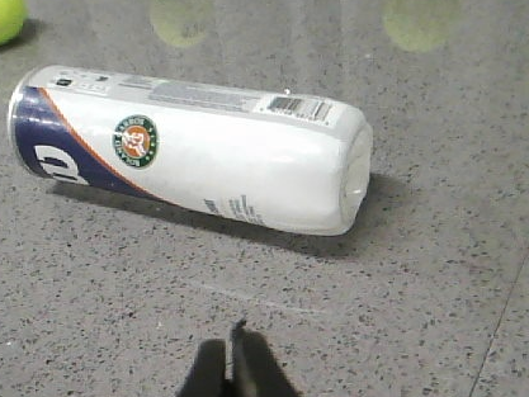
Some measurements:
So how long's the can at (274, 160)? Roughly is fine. 211 millimeters.
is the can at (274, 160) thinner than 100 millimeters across Yes
